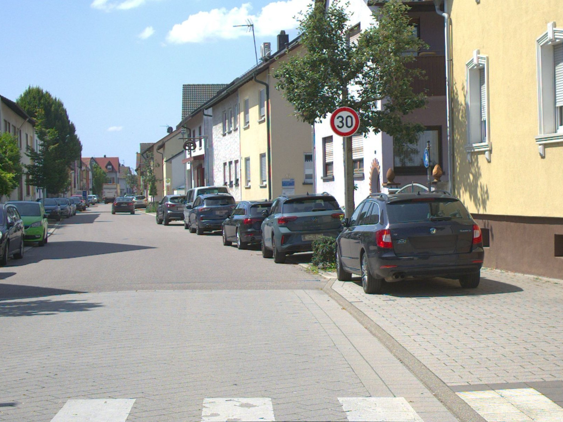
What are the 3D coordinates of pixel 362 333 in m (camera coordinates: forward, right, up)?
(13.65, 0.92, -1.38)

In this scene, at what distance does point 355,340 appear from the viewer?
13028 mm

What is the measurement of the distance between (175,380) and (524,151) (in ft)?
39.2

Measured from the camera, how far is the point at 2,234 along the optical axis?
29.0 meters

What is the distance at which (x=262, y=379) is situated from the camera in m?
10.2

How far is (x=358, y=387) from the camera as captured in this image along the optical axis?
9.81m

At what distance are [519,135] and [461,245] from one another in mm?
4531

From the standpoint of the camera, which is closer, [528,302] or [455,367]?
[455,367]

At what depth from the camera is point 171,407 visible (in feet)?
29.2

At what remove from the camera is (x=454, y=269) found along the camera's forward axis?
56.6 ft

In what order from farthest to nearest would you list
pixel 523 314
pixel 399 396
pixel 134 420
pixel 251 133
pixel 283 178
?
pixel 251 133 → pixel 283 178 → pixel 523 314 → pixel 399 396 → pixel 134 420

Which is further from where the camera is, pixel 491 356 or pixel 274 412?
pixel 491 356

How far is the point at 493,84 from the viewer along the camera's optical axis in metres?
22.9

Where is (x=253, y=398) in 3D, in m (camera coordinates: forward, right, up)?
(9.37, -0.22, -1.45)

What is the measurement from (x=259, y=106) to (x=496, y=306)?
130 ft

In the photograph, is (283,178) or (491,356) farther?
(283,178)

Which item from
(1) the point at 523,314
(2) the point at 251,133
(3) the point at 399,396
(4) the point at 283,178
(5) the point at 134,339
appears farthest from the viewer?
(2) the point at 251,133

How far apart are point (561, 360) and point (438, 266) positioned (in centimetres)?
643

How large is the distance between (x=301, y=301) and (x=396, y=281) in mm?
1446

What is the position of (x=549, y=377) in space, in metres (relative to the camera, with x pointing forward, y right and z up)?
(9.91, 2.21, -1.36)

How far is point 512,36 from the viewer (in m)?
21.3

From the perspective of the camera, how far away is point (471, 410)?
858 cm

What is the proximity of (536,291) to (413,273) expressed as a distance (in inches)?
76.6
